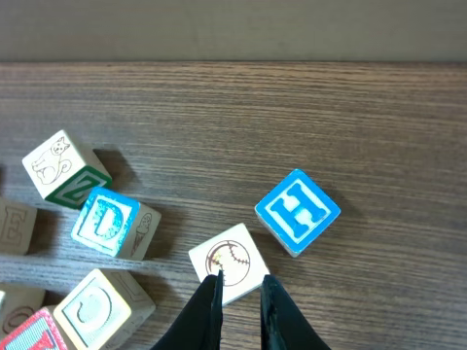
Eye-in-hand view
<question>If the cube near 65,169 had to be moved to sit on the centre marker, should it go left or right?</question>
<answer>right</answer>
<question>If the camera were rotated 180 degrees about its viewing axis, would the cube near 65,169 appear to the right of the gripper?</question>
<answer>yes</answer>
